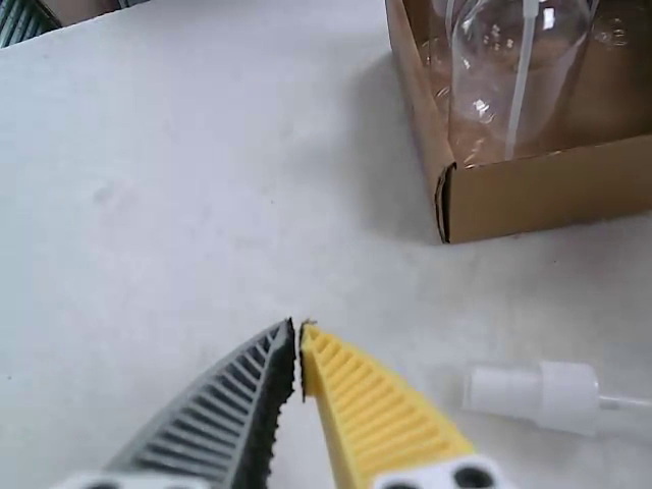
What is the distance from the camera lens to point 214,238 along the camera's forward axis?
0.291 meters

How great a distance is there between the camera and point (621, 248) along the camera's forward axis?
0.233 meters

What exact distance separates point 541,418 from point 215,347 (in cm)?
16.4

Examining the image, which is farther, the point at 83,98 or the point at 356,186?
the point at 83,98

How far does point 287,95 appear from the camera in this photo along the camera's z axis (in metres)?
0.349

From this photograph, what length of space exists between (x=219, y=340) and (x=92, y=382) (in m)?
0.075

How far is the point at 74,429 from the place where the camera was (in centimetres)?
24.3

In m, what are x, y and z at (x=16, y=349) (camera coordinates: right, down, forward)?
(-0.188, 0.062, 0.279)

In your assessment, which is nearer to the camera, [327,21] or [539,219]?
[539,219]

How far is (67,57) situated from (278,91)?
0.250m

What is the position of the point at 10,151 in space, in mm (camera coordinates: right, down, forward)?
(-271, -82, 395)

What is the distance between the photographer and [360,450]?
9.0cm

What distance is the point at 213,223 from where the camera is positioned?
0.981 feet

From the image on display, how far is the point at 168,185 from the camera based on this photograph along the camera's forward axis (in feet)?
1.072

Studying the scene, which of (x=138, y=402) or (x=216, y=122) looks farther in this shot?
(x=216, y=122)

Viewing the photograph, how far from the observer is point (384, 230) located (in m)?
0.269

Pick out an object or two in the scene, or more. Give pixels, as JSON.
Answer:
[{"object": "bottle", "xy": [509, 71]}]

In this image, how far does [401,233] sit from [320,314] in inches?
2.60
